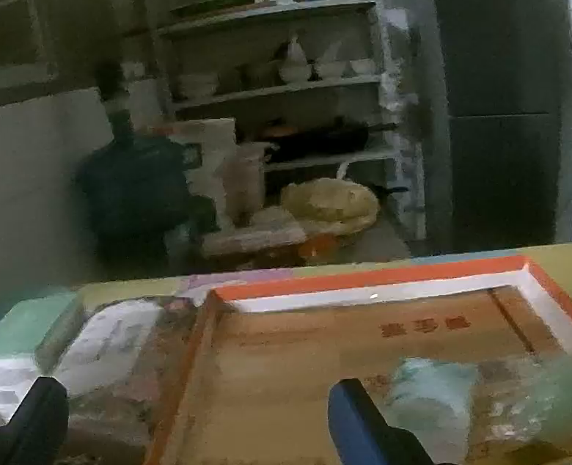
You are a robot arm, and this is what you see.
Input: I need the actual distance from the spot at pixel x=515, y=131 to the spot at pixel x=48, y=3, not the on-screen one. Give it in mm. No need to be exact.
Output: 1842 mm
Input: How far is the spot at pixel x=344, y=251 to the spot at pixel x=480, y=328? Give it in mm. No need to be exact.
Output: 876 mm
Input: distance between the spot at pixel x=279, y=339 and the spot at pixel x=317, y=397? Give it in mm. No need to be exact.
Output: 77 mm
